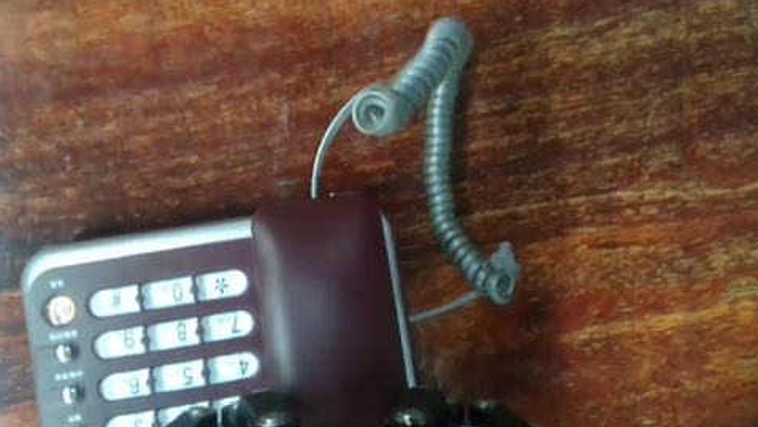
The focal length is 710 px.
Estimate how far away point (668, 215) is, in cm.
35.2
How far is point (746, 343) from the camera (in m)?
0.362
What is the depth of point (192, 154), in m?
0.339
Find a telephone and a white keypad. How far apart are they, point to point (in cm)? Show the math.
Telephone: at (194, 316), depth ≈ 31.3 cm
White keypad: at (113, 302), depth ≈ 31.4 cm
Offset across the image ≈ 3.6 cm
Depth offset = 31.4 - 31.3 = 0.1 cm
Distance = √(offset across the image² + depth offset²) = √(3.6² + 0.1²) = 3.6 cm
